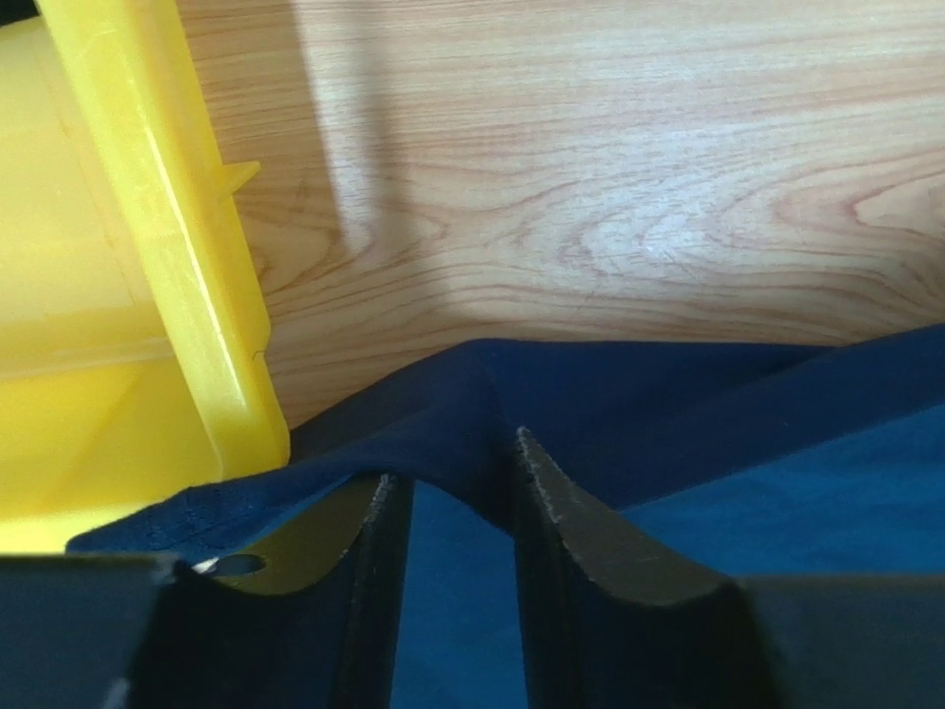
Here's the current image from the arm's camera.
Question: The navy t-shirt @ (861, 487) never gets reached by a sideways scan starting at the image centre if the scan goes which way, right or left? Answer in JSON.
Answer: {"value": "left"}

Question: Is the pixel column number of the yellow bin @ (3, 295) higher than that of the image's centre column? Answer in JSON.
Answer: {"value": "no"}

